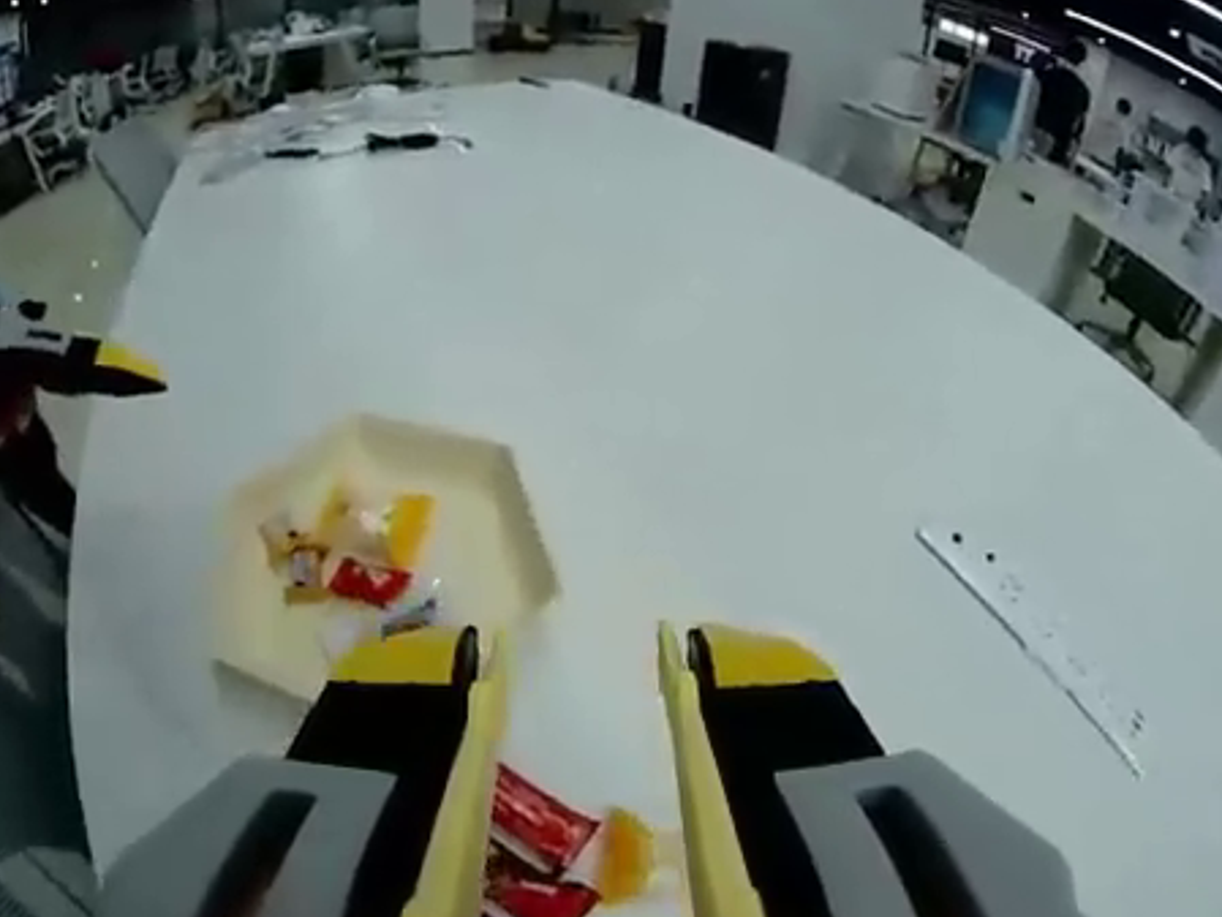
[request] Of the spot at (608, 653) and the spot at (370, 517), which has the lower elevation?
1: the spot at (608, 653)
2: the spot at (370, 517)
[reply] 1: the spot at (608, 653)
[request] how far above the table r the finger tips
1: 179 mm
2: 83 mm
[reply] 1: 179 mm
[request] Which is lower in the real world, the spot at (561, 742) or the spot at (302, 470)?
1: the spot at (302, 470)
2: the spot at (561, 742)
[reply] 2: the spot at (561, 742)
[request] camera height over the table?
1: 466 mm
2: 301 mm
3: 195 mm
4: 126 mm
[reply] 2: 301 mm
